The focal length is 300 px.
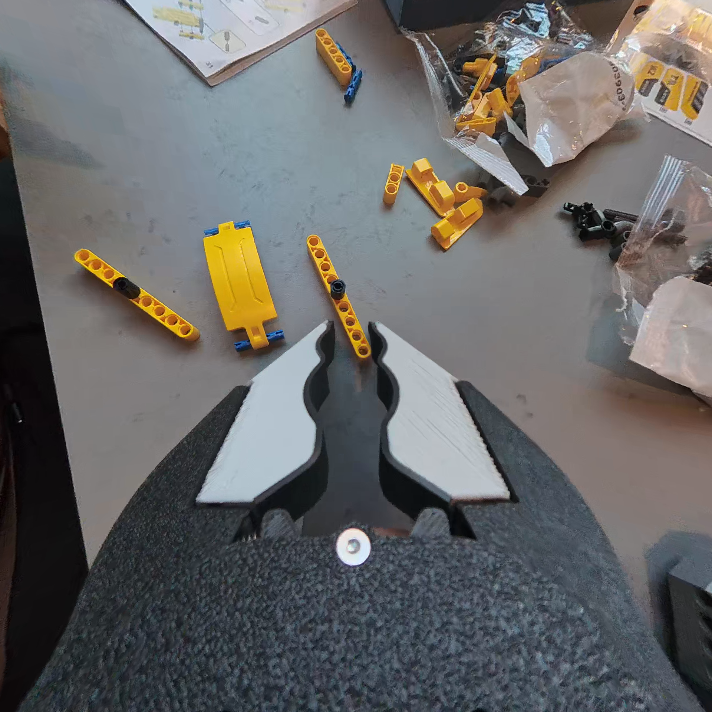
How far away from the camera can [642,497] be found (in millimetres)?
146

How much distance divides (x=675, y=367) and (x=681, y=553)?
87 millimetres

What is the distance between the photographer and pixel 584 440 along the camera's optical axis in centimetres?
15.0

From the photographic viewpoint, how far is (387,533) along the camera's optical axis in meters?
0.134

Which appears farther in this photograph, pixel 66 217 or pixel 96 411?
pixel 66 217

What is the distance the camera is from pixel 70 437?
0.135 metres

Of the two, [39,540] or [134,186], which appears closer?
[134,186]

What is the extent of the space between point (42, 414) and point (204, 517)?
0.852 feet

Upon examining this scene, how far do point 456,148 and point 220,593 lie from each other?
0.218 m

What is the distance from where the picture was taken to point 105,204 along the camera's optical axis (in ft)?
0.533

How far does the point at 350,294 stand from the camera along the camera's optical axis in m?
0.161

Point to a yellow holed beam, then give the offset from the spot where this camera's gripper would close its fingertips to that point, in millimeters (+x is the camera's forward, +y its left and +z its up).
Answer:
(339, 296), offset (-3, 8, 16)

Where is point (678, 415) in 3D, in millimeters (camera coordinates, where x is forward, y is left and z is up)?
(157, -169, -31)

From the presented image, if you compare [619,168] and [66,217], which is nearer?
[66,217]

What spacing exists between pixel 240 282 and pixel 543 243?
17.2 cm

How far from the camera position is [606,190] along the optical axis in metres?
0.188

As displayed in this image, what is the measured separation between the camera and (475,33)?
0.184 meters

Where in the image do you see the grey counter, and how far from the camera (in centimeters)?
[154, 173], 16.9 centimeters

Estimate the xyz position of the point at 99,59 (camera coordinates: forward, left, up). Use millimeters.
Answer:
(184, 158, 182)
